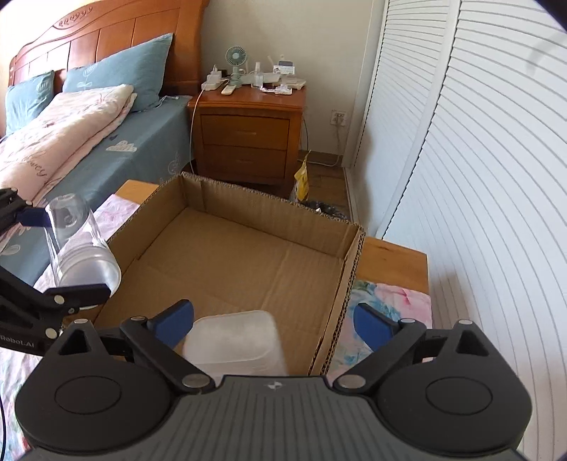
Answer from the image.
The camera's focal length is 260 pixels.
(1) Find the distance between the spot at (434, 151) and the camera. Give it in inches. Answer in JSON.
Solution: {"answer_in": 19.1}
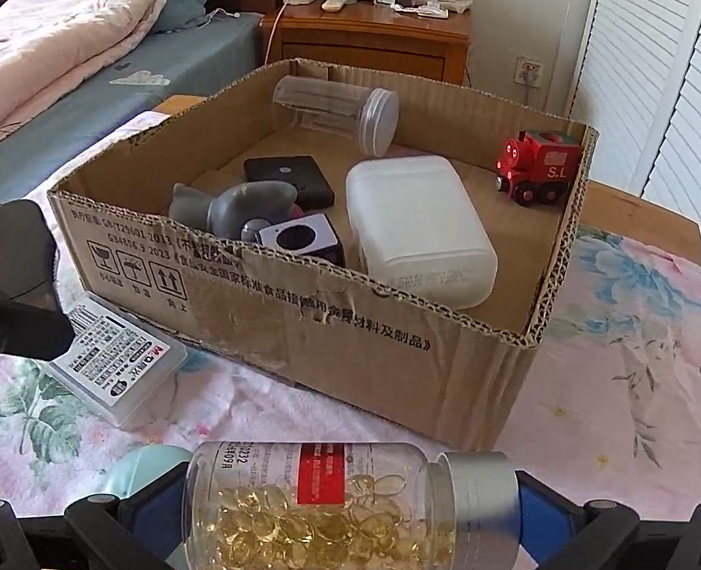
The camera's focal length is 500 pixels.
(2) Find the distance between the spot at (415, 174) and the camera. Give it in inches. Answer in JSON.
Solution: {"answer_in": 10.7}
